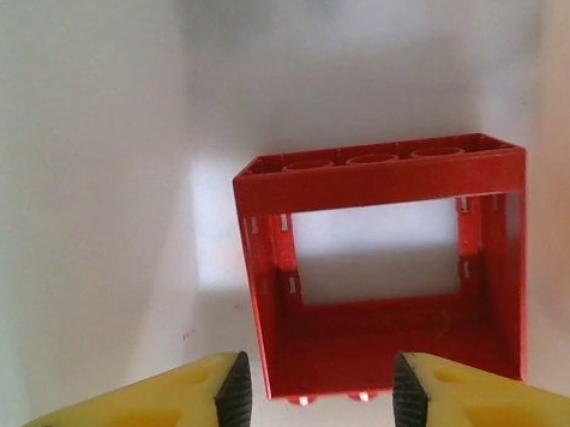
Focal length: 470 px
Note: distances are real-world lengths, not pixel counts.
Between the spot at 495,319 and the spot at 123,210, what's the distance? Answer: 0.113 m
Would you say the spot at 495,319 or the spot at 233,277 is farther from the camera? Answer: the spot at 233,277
How distant is the spot at 322,242 from the white bin at pixel 71,155? Answer: 0.079 m
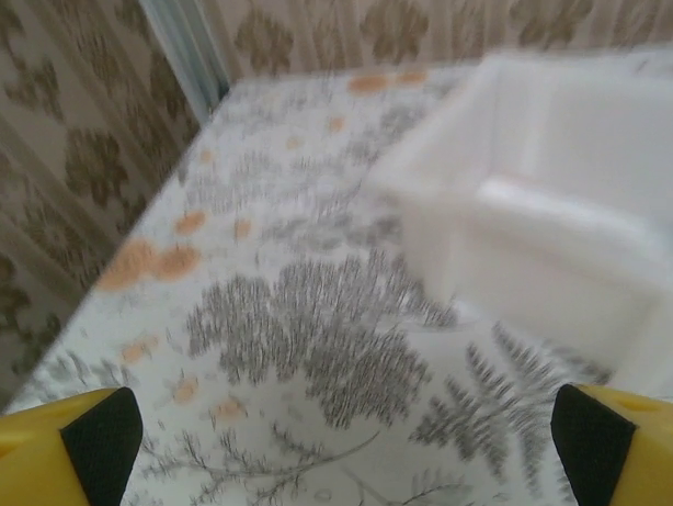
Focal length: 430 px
Between the spot at 147,130 and the white bin at pixel 552,207, what's the distance? Answer: 0.375 m
Would you say the white bin at pixel 552,207 or the spot at 147,130 is farther from the camera? Answer: the spot at 147,130
How distant is the spot at 29,164 from the spot at 417,7? Answer: 0.357 m
